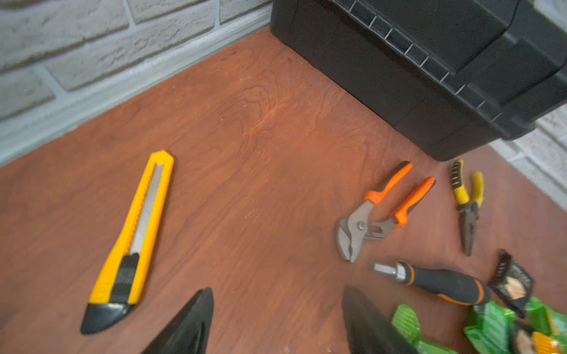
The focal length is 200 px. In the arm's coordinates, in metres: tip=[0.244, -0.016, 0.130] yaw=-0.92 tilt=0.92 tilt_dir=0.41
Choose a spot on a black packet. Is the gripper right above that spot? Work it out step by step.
Black packet: pixel (508, 269)
Where the gripper would land: (243, 284)
Error right in the picture ≈ 0.391 m
Error up in the picture ≈ 0.013 m
Picture right, in the arm's axes = (cos(yaw), sin(yaw)) = (cos(-0.92), sin(-0.92)) = (0.606, -0.796)
Picture up, in the arm's axes = (-sin(yaw), cos(yaw)) = (0.796, 0.606)
Move = error right * picture right + error up * picture up = 0.391 * (0.606, -0.796) + 0.013 * (0.796, 0.606) = (0.247, -0.303) m
New position = tip + move = (0.244, -0.016) + (0.247, -0.303) = (0.491, -0.319) m
Distance to move = sqrt(0.247^2 + (-0.303)^2) = 0.391 m
Lined up (within 0.02 m)? 0.391 >= 0.02, so no
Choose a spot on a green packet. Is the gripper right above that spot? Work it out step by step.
Green packet: pixel (404, 321)
Where the gripper would land: (243, 284)
Error right in the picture ≈ 0.186 m
Error up in the picture ≈ -0.038 m
Picture right, in the arm's axes = (cos(yaw), sin(yaw)) = (cos(-0.92), sin(-0.92)) = (0.606, -0.796)
Picture up, in the arm's axes = (-sin(yaw), cos(yaw)) = (0.796, 0.606)
Move = error right * picture right + error up * picture up = 0.186 * (0.606, -0.796) + (-0.038) * (0.796, 0.606) = (0.082, -0.171) m
New position = tip + move = (0.244, -0.016) + (0.082, -0.171) = (0.326, -0.187) m
Distance to move = sqrt(0.082^2 + (-0.171)^2) = 0.190 m
Lined up (within 0.02 m)? 0.190 >= 0.02, so no
